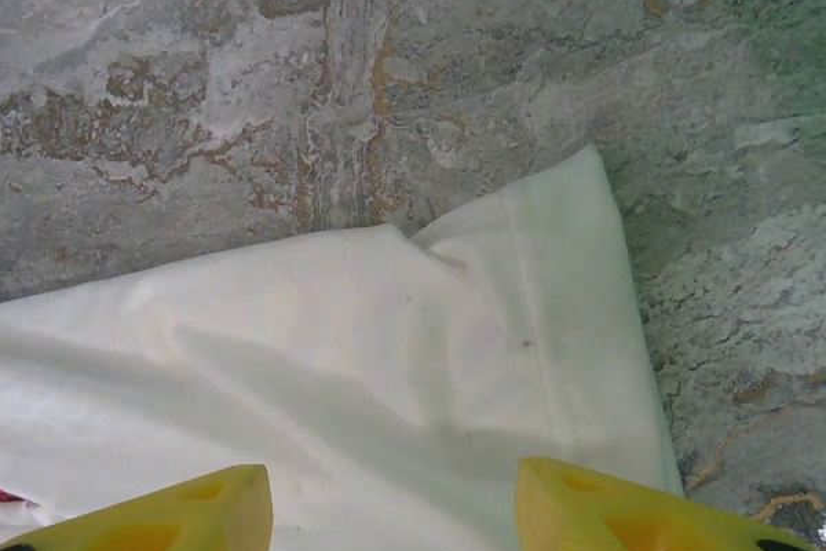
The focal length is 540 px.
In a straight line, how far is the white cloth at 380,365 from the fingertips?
2.4 in.
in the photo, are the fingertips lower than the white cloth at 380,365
Yes.
